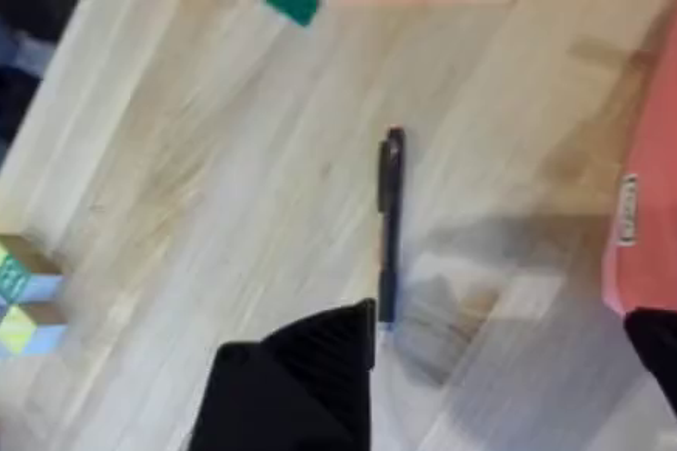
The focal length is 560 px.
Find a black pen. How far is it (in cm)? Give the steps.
Pixel: (389, 219)
Edge pixels: (391, 129), (391, 323)
Size in pixels = 323 - 129 = 194 px
Physical size ≈ 12.6 cm
Depth = focal length × physical size / size in pixels = 560 × 12.6 / 194 = 36.4 cm
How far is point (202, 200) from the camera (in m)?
0.420
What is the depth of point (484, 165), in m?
0.359
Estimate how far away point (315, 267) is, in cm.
39.2
